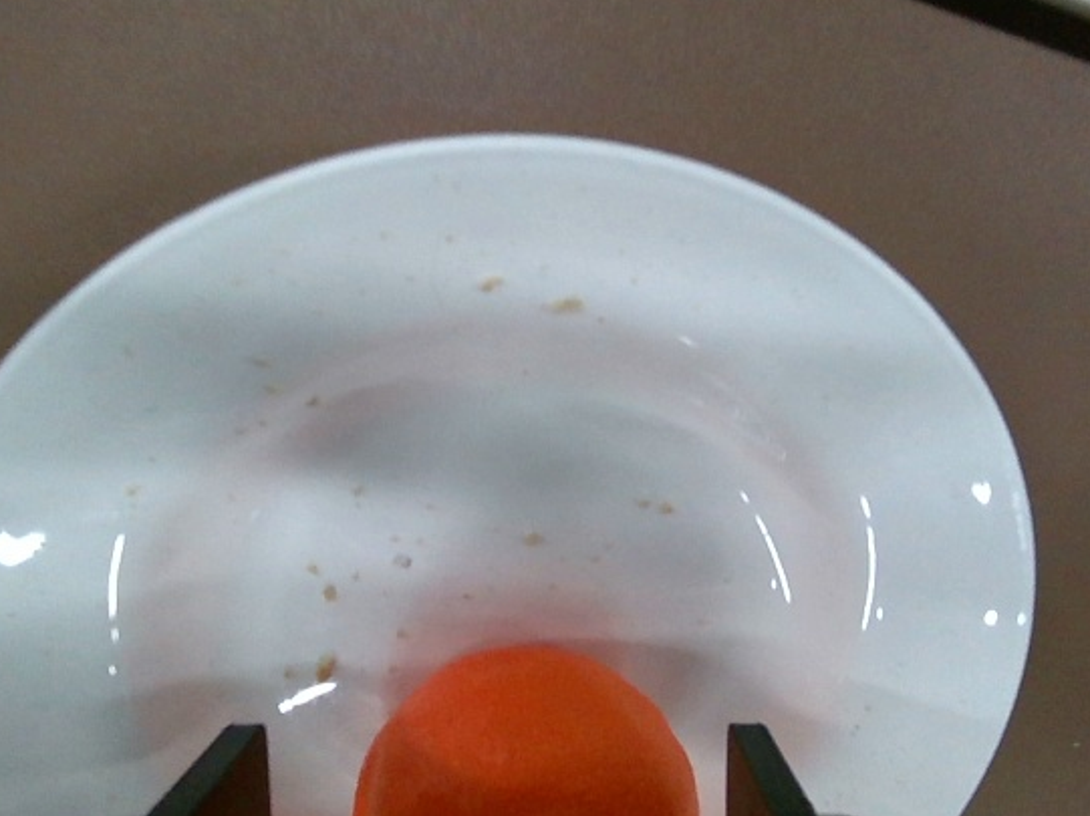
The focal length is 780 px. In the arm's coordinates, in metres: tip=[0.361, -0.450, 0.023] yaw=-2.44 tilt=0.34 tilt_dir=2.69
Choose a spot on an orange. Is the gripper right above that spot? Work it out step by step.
Orange: pixel (524, 786)
Spot straight below the gripper: (499, 740)
Gap right in the image: about 0.003 m
Gap up in the image: about 0.009 m, ignoring height (the point only appears below the landing spot because of the viewpoint)
Image right, in the arm's axes = (cos(yaw), sin(yaw)) = (cos(-2.44), sin(-2.44)) = (-0.764, -0.645)
Image up, in the arm's axes = (-sin(yaw), cos(yaw)) = (0.645, -0.764)
Move = gap right * image right + gap up * image up = 0.003 * (-0.764, -0.645) + 0.009 * (0.645, -0.764) = (0.004, -0.009) m
Goal = tip + move = (0.361, -0.450) + (0.004, -0.009) = (0.365, -0.459) m
Length of the move = sqrt(0.004^2 + (-0.009)^2) = 0.010 m
Lined up (within 0.02 m)? 0.010 < 0.02, so yes
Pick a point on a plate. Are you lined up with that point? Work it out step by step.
Plate: pixel (79, 460)
Spot straight below the gripper: (499, 740)
Gap right in the image: about -0.072 m
Gap up in the image: about 0.066 m
Image right, in the arm's axes = (cos(yaw), sin(yaw)) = (cos(-2.44), sin(-2.44)) = (-0.764, -0.645)
Image up, in the arm's axes = (-sin(yaw), cos(yaw)) = (0.645, -0.764)
Move = gap right * image right + gap up * image up = -0.072 * (-0.764, -0.645) + 0.066 * (0.645, -0.764) = (0.098, -0.004) m
Goal = tip + move = (0.361, -0.450) + (0.098, -0.004) = (0.459, -0.454) m
Length of the move = sqrt(0.098^2 + (-0.004)^2) = 0.098 m
Lined up (within 0.02 m)? 0.098 >= 0.02, so no
